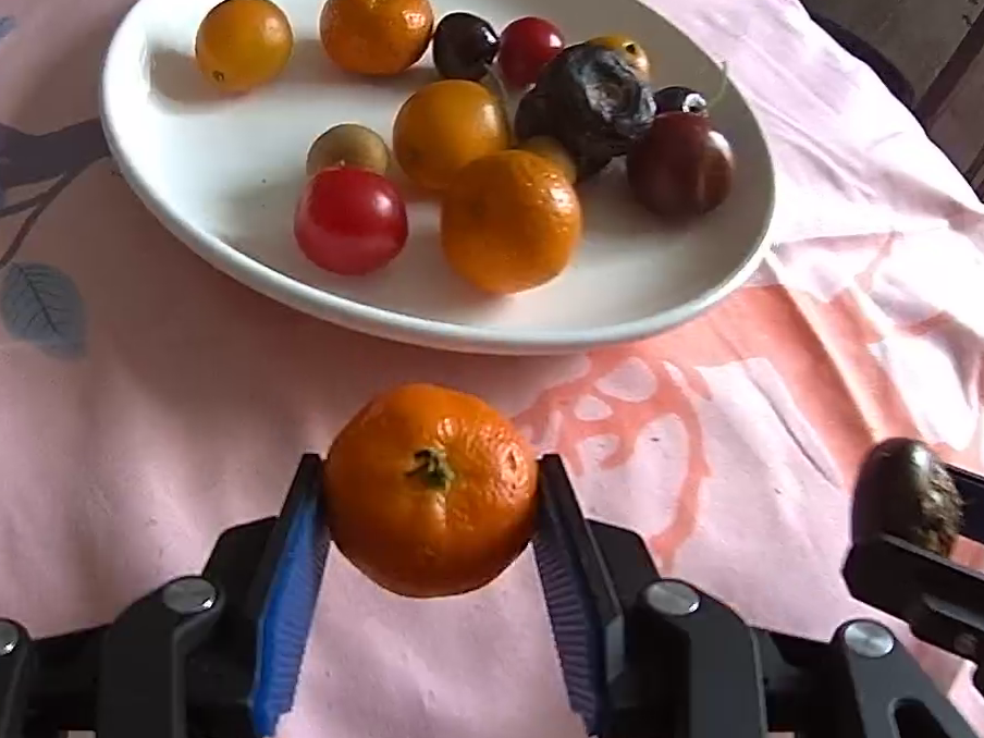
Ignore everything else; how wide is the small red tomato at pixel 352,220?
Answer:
3.1 centimeters
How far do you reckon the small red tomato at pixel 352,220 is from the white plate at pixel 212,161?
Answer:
6.8 centimeters
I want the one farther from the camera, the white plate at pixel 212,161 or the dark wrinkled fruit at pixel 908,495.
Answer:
the white plate
